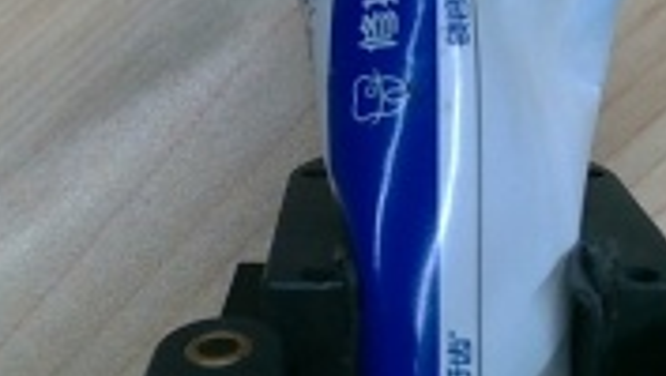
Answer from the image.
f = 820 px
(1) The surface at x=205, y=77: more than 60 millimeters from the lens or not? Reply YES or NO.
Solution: YES
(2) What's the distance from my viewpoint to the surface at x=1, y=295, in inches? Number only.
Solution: 5.2
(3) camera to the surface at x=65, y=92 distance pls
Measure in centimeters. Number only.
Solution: 13.9
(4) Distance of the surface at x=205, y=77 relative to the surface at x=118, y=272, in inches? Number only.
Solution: 1.4
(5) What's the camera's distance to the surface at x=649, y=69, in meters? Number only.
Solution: 0.139
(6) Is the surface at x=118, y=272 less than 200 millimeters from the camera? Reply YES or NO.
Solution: YES
